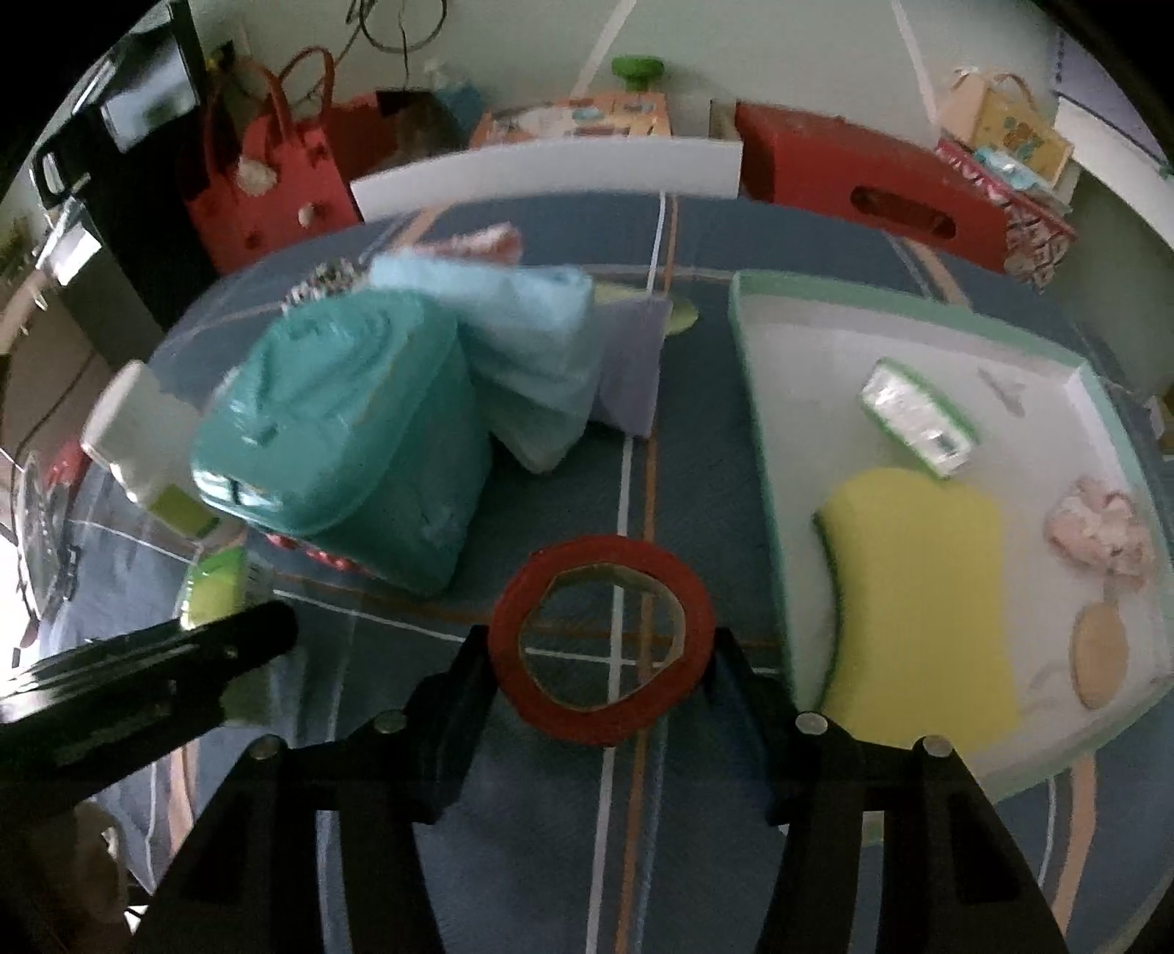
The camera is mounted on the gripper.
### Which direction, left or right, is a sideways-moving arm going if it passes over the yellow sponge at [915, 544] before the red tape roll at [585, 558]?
left

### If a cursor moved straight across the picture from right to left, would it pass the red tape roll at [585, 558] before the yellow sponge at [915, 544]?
no

